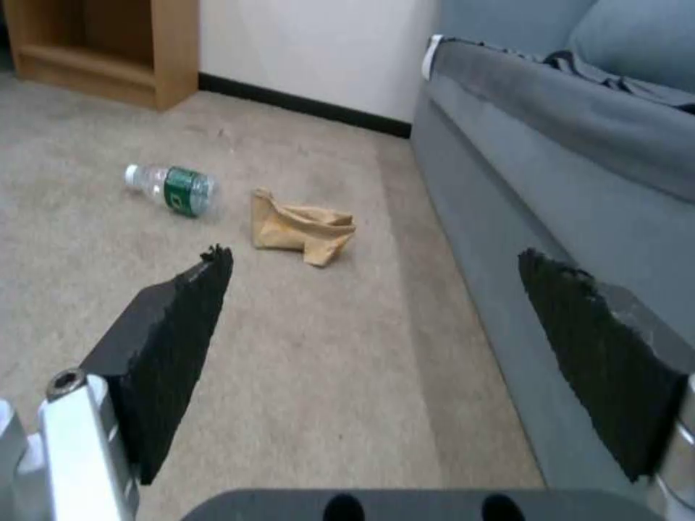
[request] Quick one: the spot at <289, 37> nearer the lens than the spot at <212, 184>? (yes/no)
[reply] no
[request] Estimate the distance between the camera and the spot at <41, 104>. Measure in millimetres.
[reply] 898 mm
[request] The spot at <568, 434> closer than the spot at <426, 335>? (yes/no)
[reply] yes
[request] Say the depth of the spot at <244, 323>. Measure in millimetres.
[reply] 481 mm
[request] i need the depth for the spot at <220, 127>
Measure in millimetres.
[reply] 1044 mm
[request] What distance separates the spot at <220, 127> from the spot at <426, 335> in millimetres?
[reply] 809 mm
